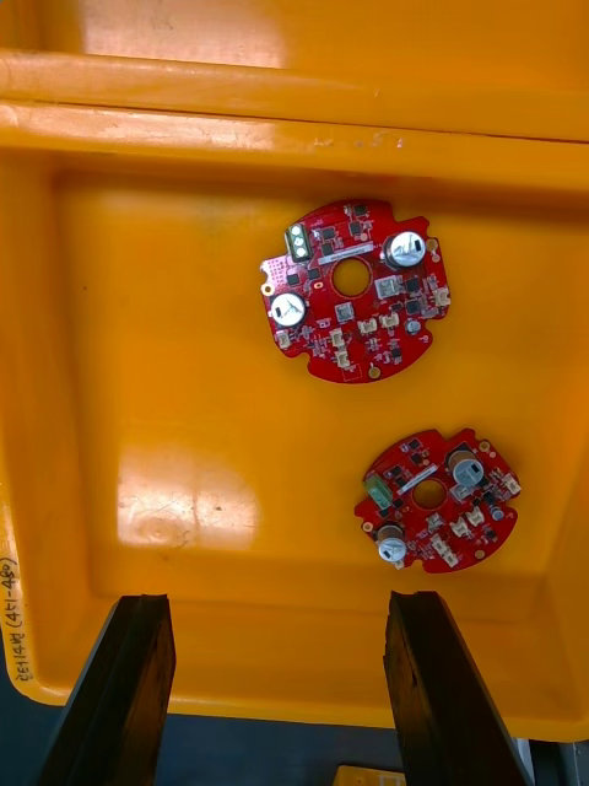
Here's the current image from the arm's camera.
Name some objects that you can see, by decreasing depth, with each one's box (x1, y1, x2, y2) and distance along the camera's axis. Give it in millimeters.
1. red circuit board: [355, 429, 520, 574], 287 mm
2. yellow plastic tray: [0, 0, 589, 739], 283 mm
3. red circuit board: [261, 200, 450, 383], 245 mm

